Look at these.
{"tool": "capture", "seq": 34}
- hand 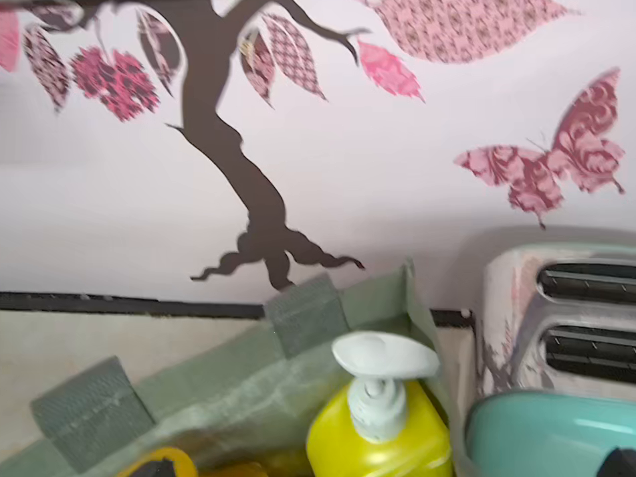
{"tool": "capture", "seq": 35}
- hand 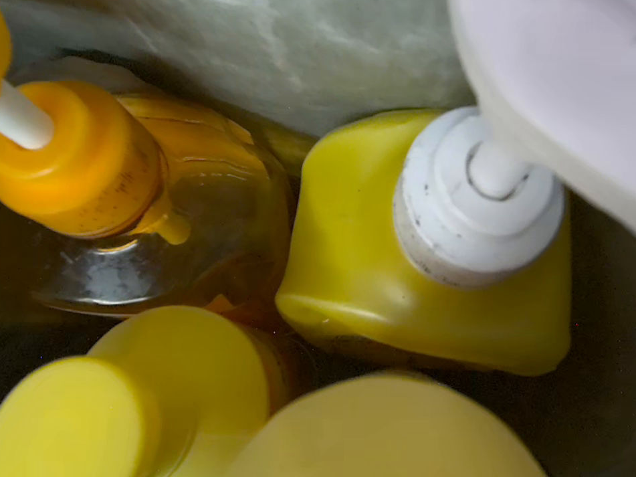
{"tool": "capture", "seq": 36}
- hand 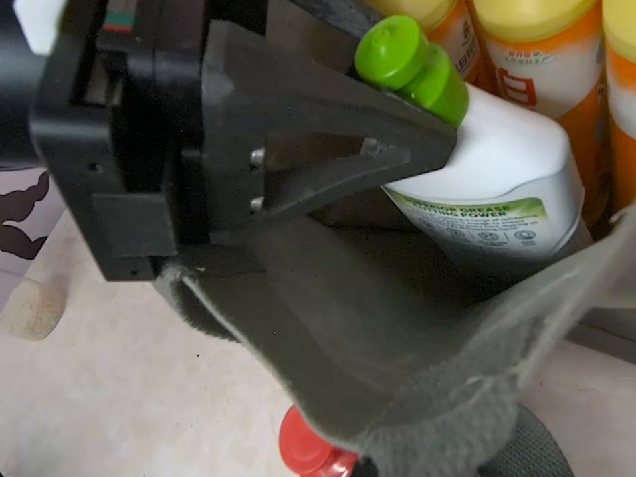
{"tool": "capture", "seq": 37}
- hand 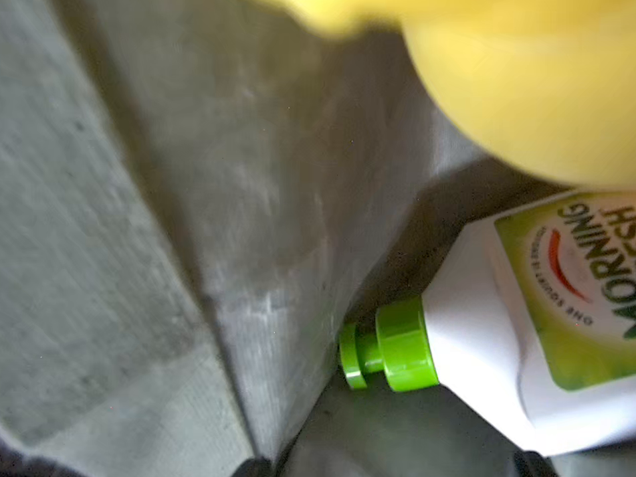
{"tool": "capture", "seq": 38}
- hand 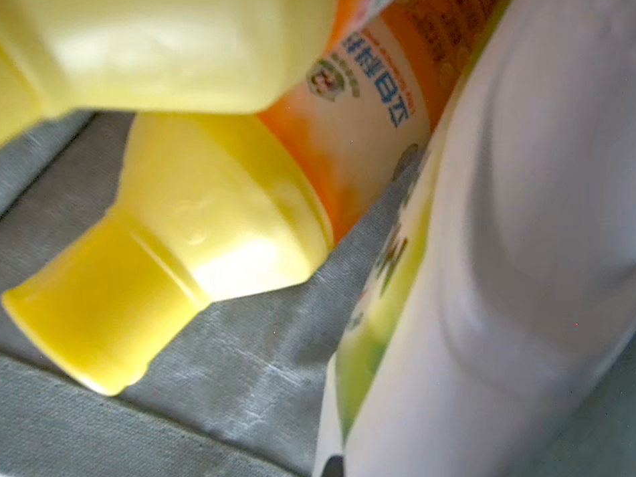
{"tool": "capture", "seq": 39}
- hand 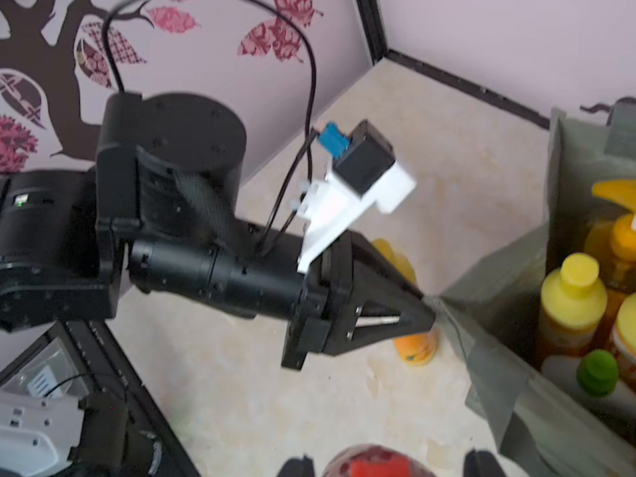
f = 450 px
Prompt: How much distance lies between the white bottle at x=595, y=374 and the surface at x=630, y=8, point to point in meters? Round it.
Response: 0.45

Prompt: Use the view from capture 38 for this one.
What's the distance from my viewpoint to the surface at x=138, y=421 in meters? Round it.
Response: 0.17

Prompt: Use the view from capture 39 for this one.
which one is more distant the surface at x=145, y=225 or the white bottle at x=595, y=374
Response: white bottle at x=595, y=374

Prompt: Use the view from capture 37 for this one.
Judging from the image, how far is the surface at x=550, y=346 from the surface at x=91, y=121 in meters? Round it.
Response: 0.10

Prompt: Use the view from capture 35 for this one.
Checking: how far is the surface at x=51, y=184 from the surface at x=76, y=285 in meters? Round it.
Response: 0.05

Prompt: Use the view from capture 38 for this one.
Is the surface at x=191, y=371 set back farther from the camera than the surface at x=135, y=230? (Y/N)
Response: Y

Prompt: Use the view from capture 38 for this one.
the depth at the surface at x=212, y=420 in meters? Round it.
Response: 0.17

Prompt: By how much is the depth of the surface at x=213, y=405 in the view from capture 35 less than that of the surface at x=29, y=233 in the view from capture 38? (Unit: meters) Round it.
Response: 0.05

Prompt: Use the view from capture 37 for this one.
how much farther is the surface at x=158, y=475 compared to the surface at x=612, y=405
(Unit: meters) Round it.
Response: 0.02

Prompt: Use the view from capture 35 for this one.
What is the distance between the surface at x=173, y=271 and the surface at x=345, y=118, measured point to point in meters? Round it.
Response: 0.07

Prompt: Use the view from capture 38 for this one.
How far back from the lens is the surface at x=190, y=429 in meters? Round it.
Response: 0.17

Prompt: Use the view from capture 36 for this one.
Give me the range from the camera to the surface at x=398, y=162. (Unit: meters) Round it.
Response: 0.15

